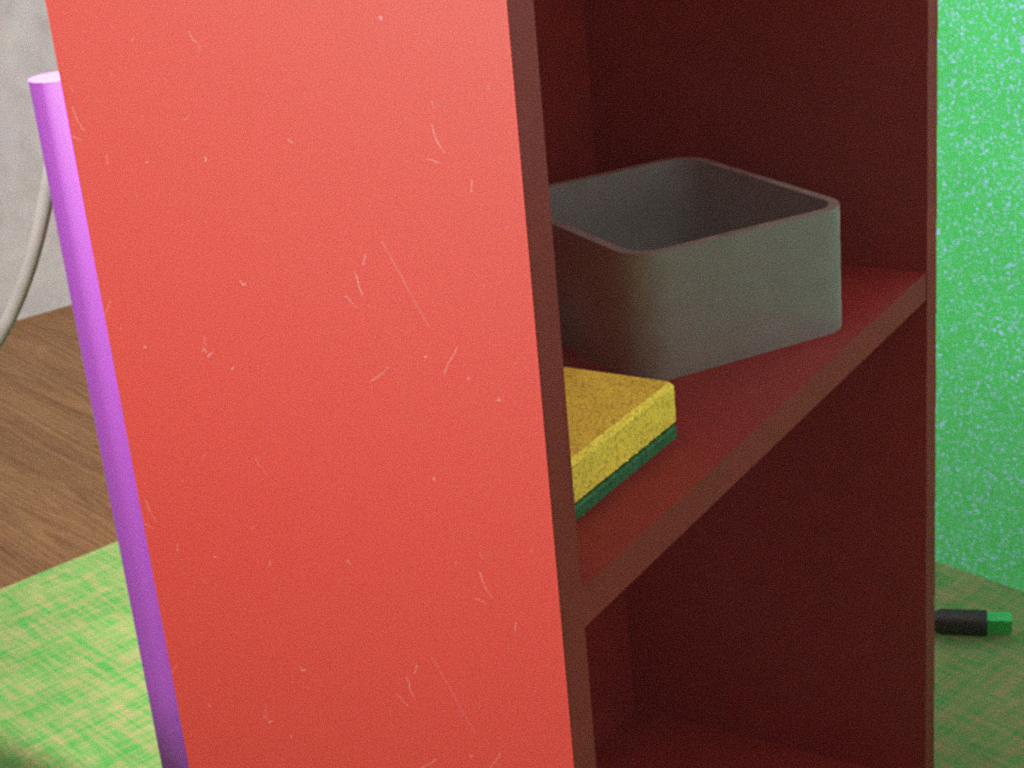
Prompt: Is it the plug seen at <972, 622> or the bin seen at <696, 280> that's closer to the camera?
Response: bin

Prompt: Is it the spot at <571, 763> or the spot at <496, 89> that's closer to the camera?
Response: spot at <496, 89>

Prompt: Is it the spot at <632, 670> or the spot at <277, 682> that's closer to the camera?
Response: spot at <277, 682>

Prompt: Is it the spot at <67, 336> or the spot at <731, 661> that's closer to the camera?
Response: spot at <731, 661>

Prompt: How far into the scene is the spot at <837, 621>, counting from the camera, in centimeters? Number only.
Response: 92.5

Prompt: Distance of the plug seen at <972, 622> relative to the bin seen at <696, 280>, in centimeters? Number only.
Response: 48.3

Prompt: From the spot at <837, 621>, how far is the spot at <632, 670>, in centimeters? Number only.
Response: 14.8

